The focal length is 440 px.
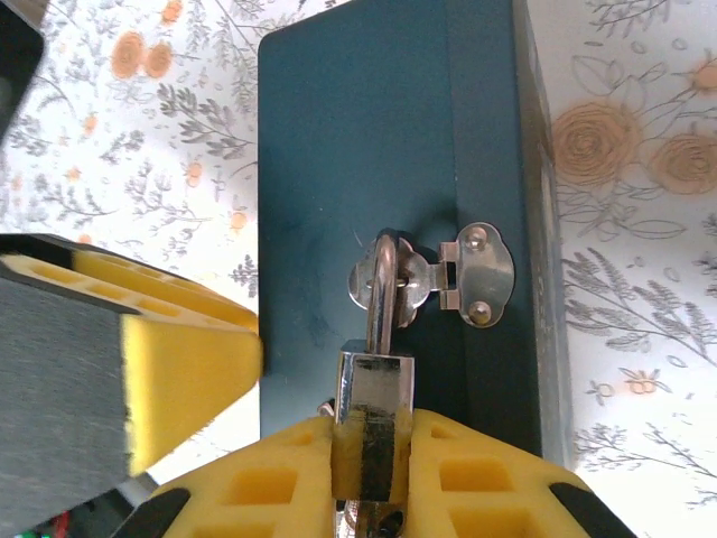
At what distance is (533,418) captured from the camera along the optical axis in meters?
0.088

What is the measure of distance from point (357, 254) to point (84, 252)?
0.295 ft

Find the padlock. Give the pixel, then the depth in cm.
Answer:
(375, 387), 8.2 cm

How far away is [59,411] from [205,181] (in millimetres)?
248

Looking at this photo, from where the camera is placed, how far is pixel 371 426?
80 millimetres

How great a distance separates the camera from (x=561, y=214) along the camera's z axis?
0.209 meters

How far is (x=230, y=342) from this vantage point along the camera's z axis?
0.355ft

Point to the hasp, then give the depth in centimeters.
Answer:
[476, 275], 9.4 centimeters

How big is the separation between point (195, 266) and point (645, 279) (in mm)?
269

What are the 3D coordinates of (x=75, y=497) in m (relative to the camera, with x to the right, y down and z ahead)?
(-0.058, 0.046, 0.087)

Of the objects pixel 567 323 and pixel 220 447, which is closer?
pixel 567 323

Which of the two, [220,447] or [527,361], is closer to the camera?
[527,361]

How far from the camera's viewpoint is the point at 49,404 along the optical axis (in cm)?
8.4

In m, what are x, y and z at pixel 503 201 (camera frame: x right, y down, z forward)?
(0.031, -0.015, 0.094)

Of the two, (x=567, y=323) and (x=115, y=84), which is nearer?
(x=567, y=323)

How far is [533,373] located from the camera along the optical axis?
0.089 meters

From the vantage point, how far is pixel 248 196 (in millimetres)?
292

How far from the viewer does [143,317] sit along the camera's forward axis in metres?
0.090

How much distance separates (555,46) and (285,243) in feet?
0.592

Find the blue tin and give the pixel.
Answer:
[335,146]
